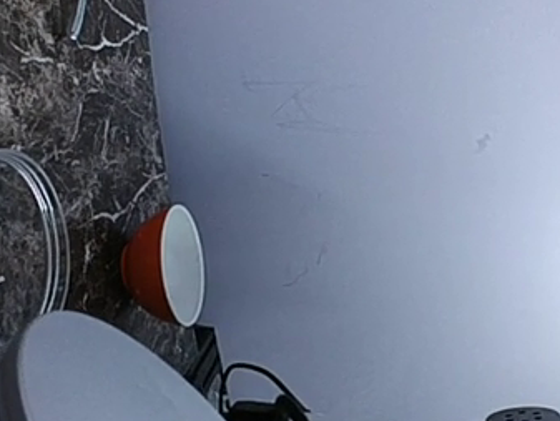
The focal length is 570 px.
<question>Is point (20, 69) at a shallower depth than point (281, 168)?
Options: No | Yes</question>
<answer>Yes</answer>
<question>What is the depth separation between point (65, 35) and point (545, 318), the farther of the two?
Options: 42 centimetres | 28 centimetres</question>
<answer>28 centimetres</answer>
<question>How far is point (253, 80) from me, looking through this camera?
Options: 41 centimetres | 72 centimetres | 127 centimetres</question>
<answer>72 centimetres</answer>
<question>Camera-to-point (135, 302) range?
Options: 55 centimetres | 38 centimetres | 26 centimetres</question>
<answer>55 centimetres</answer>
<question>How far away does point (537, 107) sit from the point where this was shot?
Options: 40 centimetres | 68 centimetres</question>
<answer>68 centimetres</answer>
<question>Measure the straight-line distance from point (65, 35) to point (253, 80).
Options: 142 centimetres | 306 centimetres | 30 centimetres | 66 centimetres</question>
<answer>30 centimetres</answer>
